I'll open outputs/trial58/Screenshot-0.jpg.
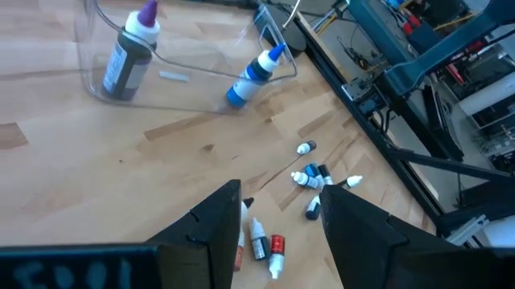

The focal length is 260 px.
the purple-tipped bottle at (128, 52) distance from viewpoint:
26.0 centimeters.
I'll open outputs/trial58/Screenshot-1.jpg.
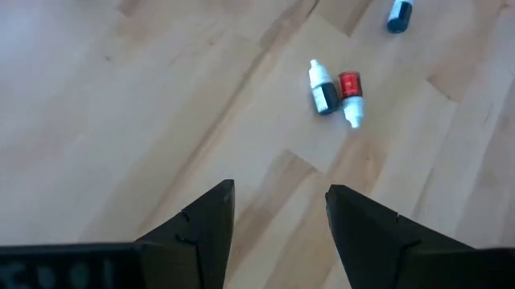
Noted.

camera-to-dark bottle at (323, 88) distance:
23.1 centimeters.
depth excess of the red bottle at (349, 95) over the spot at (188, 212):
16.0 centimeters.
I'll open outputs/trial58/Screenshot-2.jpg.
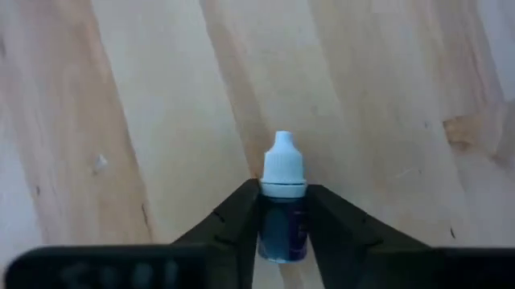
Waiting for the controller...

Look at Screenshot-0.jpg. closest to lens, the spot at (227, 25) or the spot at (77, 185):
The spot at (77, 185).
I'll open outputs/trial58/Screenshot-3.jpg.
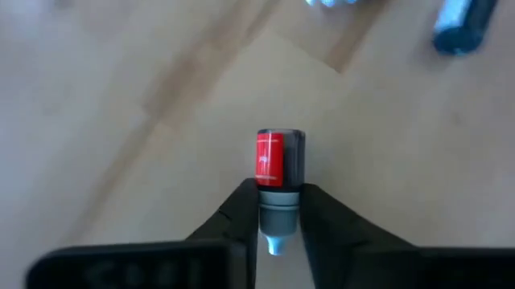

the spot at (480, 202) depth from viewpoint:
13.2 centimeters.
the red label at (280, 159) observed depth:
9.3 centimeters.
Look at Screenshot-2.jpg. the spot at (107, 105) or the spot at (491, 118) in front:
The spot at (107, 105).
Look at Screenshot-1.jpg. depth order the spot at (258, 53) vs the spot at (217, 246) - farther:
The spot at (258, 53).
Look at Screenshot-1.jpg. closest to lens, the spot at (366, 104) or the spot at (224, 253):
The spot at (224, 253).
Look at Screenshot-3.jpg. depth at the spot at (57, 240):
12.3 centimeters.
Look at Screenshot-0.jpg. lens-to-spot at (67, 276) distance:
3.5 centimeters.
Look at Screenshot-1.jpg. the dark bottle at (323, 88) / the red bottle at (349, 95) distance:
2.5 centimeters.
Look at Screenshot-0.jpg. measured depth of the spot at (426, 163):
60.0 centimeters.
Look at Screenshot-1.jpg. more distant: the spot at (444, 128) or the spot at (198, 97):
The spot at (444, 128).
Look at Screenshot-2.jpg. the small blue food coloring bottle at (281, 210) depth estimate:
9.5 centimeters.
